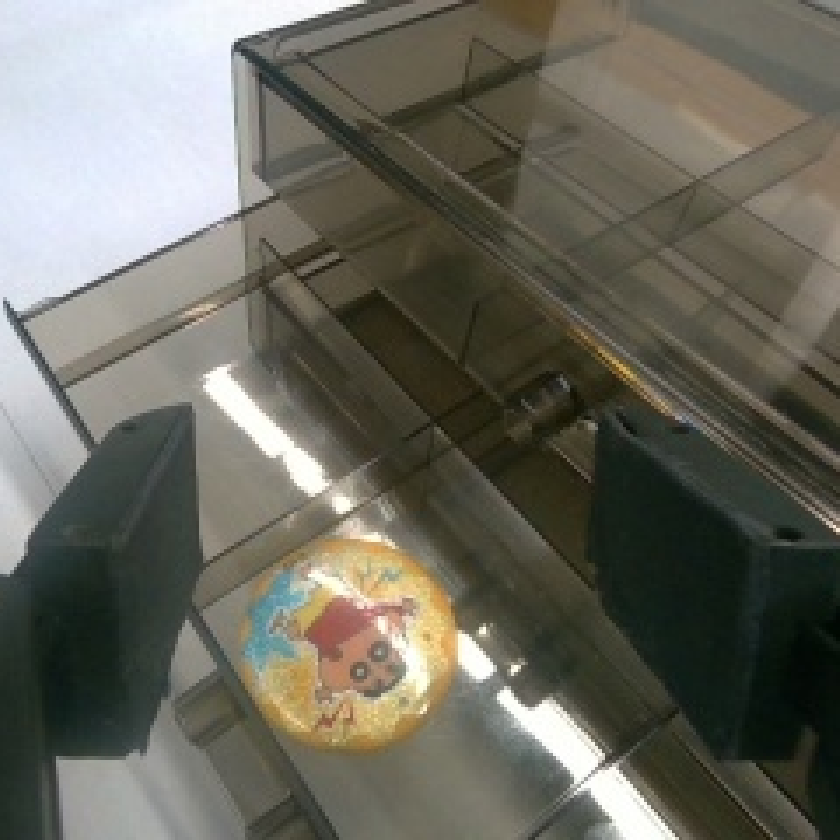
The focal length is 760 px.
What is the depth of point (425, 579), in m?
0.157
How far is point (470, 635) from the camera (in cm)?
19.1
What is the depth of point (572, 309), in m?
0.119
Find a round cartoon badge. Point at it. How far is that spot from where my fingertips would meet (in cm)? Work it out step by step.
Where the fingertips would meet: at (387, 463), depth ~ 11.2 cm
Round cartoon badge: at (348, 628), depth ~ 15.0 cm
Ahead = object depth - fingertip depth = 15.0 - 11.2 = 3.8 cm
Right of the fingertips ~ -0.5 cm
Down from the fingertips ~ 3.5 cm
Distance = sqrt(ahead**2 + right**2 + down**2) = sqrt(3.8**2 + (-0.5)**2 + 3.5**2) = 5.2 cm
